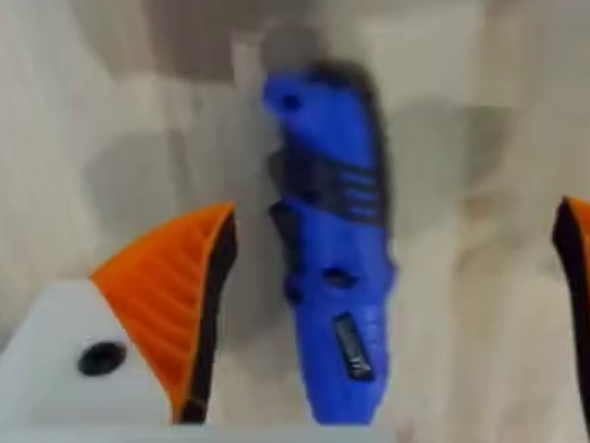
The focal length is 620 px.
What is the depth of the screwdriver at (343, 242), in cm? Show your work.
Real span ≈ 4.6 cm
Opposite edges: (284, 247), (389, 239)
Span in pixels = √((389 − 284)² + (247 − 239)²) = 105 px
Distance from the camera = focal length × real span / span in pixels = 620 × 4.6 / 105 = 27.2 cm
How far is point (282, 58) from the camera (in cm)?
25.3
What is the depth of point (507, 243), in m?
0.350
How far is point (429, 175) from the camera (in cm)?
30.8
